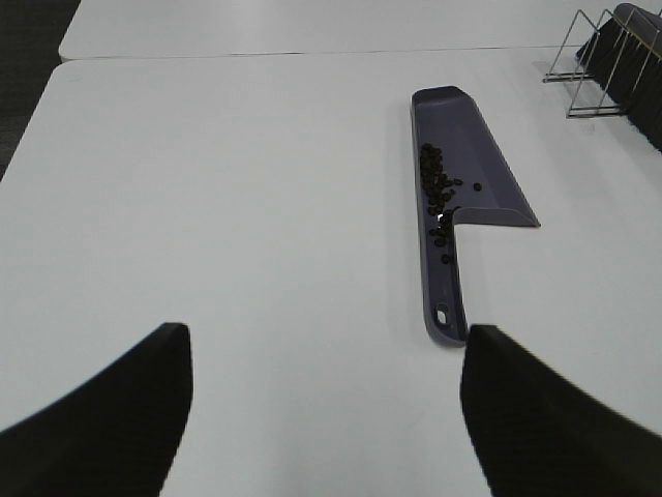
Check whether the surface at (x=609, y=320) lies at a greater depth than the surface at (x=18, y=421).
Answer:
Yes.
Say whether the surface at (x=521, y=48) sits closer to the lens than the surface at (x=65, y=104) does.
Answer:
No.
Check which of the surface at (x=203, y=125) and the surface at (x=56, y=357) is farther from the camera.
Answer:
The surface at (x=203, y=125).
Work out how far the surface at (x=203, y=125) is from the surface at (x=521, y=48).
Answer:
Roughly 44.8 centimetres.
